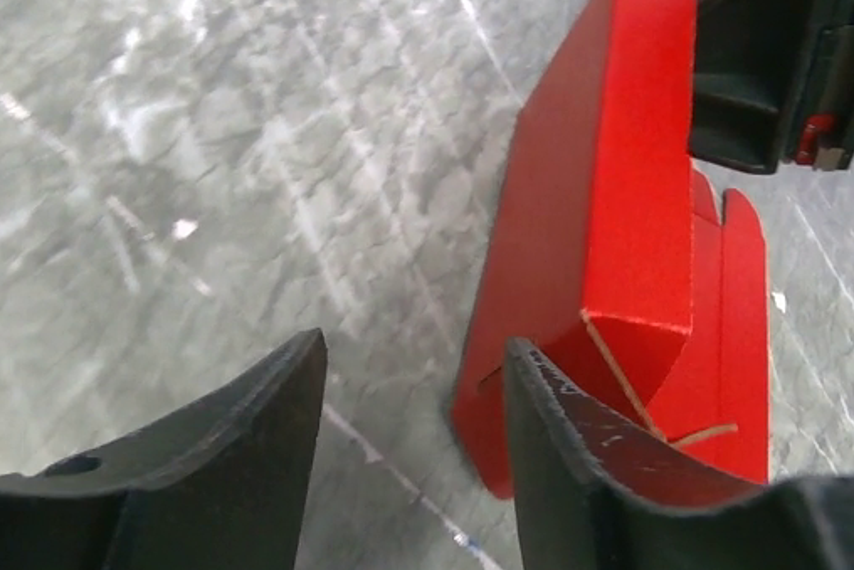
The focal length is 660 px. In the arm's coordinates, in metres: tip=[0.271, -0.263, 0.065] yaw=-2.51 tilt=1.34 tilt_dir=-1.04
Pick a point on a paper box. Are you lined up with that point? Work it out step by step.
Paper box: at (617, 202)
Spot straight below the gripper: (348, 401)
Error right in the picture ≈ 0.035 m
Error up in the picture ≈ 0.029 m
Picture right, in the arm's axes = (cos(yaw), sin(yaw)) = (cos(-2.51), sin(-2.51)) = (-0.807, -0.590)
Picture up, in the arm's axes = (-sin(yaw), cos(yaw)) = (0.590, -0.807)
Move = error right · picture right + error up · picture up = 0.035 · (-0.807, -0.590) + 0.029 · (0.590, -0.807) = (-0.011, -0.044) m
Goal = tip + move = (0.271, -0.263) + (-0.011, -0.044) = (0.260, -0.307) m
Length of the move = √((-0.011)² + (-0.044)²) = 0.045 m
Lined up (within 0.02 m)? 0.045 ≥ 0.02, so no
